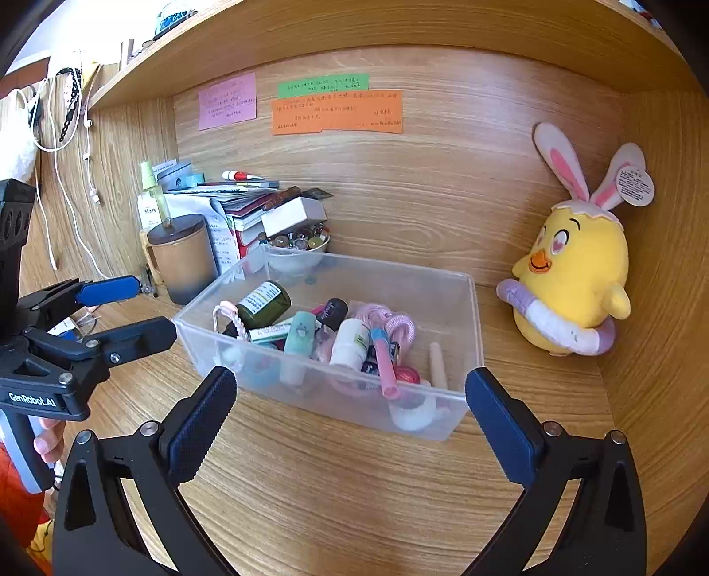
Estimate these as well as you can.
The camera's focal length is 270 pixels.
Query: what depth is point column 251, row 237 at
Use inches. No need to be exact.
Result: 16 inches
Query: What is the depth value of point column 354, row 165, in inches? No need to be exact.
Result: 15 inches
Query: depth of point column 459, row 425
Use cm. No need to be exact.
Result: 21 centimeters
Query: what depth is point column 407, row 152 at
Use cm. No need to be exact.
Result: 33 centimeters
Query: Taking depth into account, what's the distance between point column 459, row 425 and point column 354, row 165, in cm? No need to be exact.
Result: 36 centimeters
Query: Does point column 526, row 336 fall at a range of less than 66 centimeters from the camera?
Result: yes
